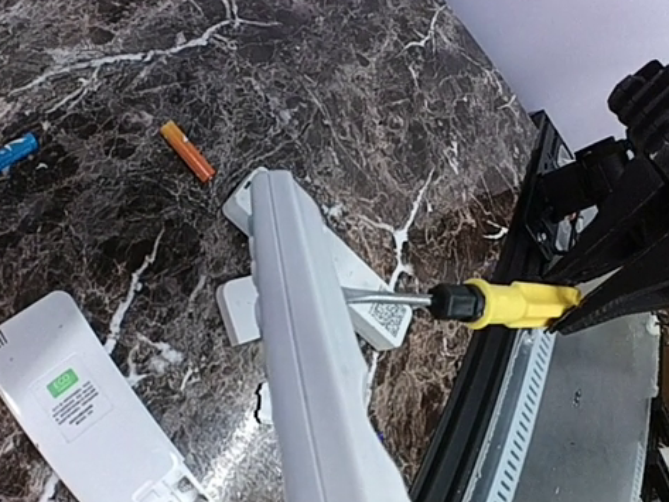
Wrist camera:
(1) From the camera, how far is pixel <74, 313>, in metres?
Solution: 0.201 metres.
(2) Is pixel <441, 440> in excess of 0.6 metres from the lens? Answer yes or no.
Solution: No.
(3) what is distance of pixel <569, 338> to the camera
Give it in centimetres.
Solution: 53.7 centimetres.
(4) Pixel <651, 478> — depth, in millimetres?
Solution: 635 millimetres.
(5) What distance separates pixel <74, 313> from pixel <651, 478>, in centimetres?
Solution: 86.3 centimetres.
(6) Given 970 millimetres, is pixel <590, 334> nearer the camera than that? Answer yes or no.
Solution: Yes.
